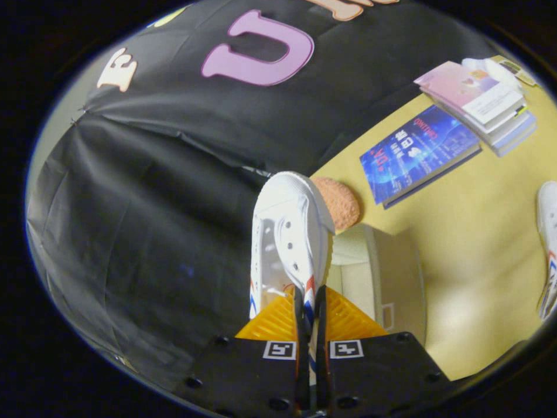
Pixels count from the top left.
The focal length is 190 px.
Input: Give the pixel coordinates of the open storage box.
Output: (395,272)
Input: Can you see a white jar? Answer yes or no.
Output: no
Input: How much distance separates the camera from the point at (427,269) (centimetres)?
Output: 24.2 cm
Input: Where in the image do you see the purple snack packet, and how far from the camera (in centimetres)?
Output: No purple snack packet in view, so I can't say.
